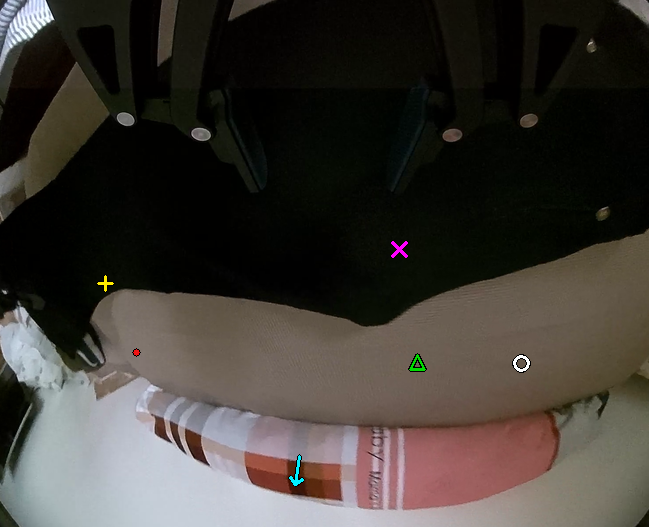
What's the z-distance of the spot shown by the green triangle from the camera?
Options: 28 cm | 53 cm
28 cm
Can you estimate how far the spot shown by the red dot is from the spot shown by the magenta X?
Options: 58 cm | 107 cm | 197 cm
58 cm
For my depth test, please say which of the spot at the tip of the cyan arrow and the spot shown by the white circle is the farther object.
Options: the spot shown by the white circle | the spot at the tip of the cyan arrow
the spot at the tip of the cyan arrow
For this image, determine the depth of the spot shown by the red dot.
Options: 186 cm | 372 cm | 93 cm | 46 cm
46 cm
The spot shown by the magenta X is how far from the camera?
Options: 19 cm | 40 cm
19 cm
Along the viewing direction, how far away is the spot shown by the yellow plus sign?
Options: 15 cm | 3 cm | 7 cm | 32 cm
32 cm
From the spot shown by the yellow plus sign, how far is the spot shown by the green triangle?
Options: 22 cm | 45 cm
45 cm
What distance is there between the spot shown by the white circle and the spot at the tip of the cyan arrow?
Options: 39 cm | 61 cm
39 cm
